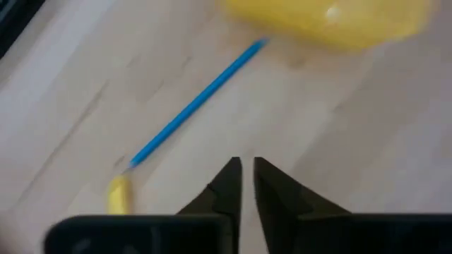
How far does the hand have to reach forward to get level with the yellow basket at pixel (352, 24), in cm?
6.4 cm

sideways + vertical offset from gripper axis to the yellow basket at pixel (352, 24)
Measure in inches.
Right by 2.7 in, up by 2.7 in

